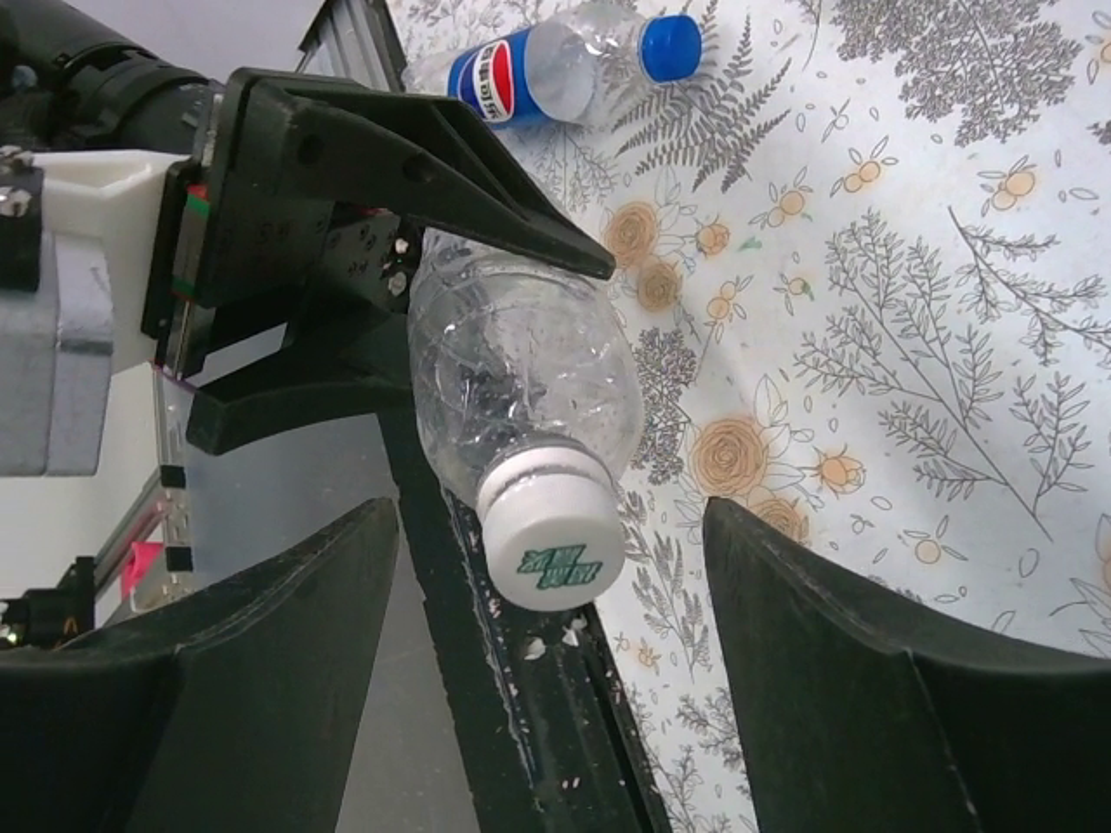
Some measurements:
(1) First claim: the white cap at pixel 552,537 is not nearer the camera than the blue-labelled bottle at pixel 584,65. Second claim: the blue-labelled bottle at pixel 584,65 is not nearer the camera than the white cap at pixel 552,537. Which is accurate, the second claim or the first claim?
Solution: the second claim
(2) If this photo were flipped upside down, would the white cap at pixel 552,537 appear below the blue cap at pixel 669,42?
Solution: no
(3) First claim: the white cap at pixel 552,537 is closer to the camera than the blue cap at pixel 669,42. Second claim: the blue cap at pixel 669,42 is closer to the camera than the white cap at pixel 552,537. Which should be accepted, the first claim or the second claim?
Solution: the first claim
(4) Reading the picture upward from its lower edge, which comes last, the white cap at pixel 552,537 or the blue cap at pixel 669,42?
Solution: the blue cap
